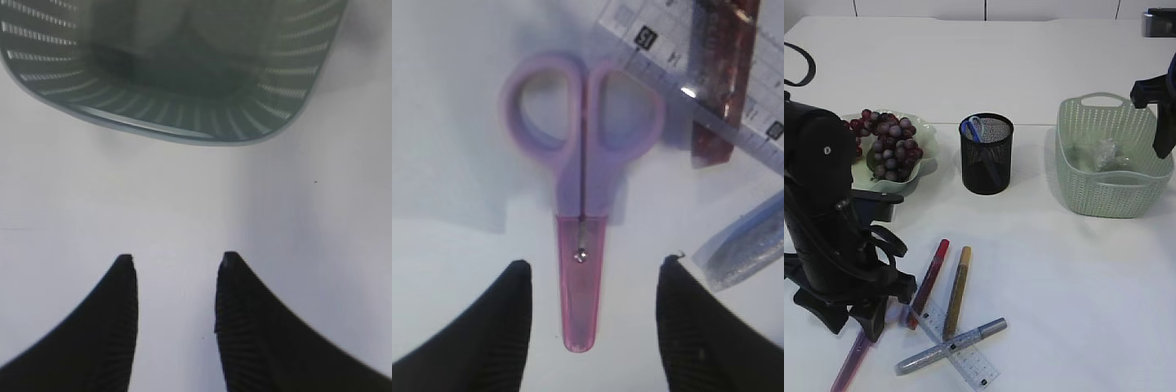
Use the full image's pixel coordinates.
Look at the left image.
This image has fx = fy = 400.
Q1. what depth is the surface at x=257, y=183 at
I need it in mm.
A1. 280 mm.

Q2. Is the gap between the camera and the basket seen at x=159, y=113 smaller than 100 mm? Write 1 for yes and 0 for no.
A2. 0

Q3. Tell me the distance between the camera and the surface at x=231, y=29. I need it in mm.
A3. 257 mm.

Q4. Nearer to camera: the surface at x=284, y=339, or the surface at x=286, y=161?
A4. The surface at x=284, y=339.

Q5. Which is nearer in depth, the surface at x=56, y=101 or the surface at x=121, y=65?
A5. The surface at x=56, y=101.

